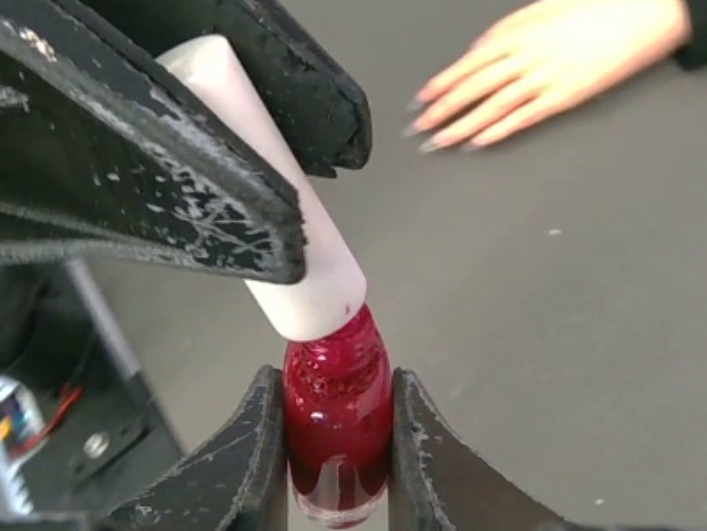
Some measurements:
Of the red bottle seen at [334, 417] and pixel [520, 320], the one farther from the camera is pixel [520, 320].
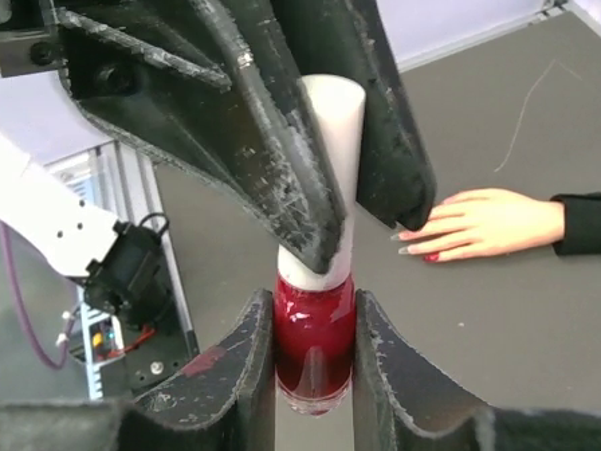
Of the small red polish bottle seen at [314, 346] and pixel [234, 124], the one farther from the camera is the small red polish bottle seen at [314, 346].
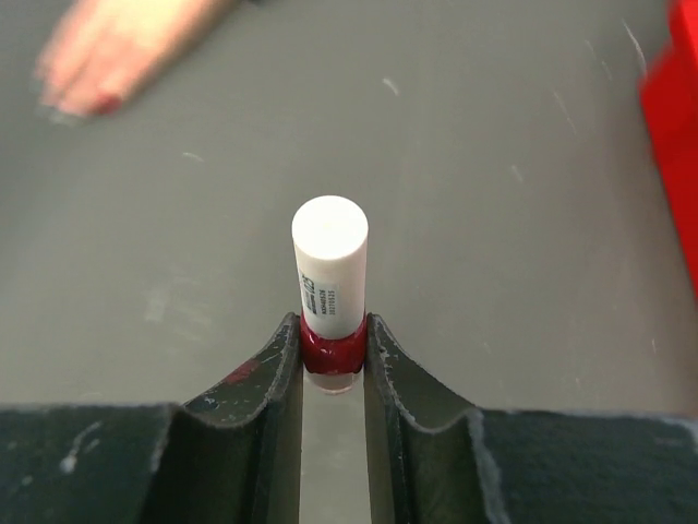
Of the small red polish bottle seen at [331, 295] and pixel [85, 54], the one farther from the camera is pixel [85, 54].
